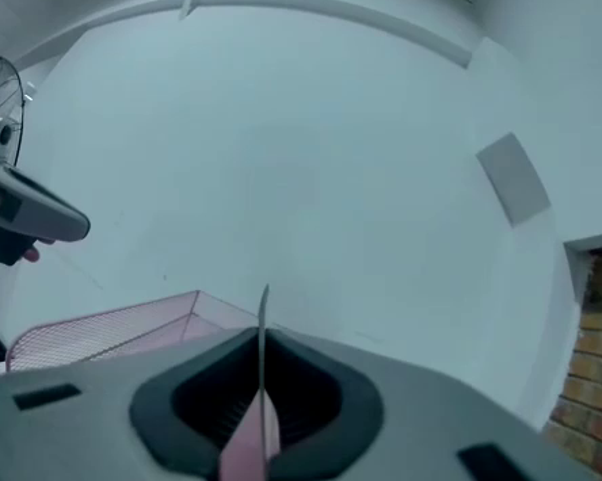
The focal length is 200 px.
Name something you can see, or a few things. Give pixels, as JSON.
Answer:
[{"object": "notebook", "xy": [263, 316]}, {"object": "organizer", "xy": [101, 325]}]

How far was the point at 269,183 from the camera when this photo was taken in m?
0.433

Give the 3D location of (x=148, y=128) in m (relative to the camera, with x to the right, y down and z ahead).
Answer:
(-0.415, -0.313, 0.425)

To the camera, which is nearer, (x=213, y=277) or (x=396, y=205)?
(x=213, y=277)

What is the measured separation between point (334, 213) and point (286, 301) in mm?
209

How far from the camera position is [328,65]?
0.485 m

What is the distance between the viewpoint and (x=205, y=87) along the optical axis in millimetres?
449

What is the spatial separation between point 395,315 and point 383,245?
15.2 centimetres

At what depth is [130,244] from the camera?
0.393 meters

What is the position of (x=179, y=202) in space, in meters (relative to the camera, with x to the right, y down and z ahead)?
(-0.277, -0.087, 0.413)

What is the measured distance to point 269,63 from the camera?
0.473 m

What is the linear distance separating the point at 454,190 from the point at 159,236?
0.737 meters

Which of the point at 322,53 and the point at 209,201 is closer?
the point at 209,201

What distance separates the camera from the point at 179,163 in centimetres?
42.2

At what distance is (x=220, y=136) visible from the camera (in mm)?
437

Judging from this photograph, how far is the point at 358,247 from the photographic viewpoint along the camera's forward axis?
0.431 metres

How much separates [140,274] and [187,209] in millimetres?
194
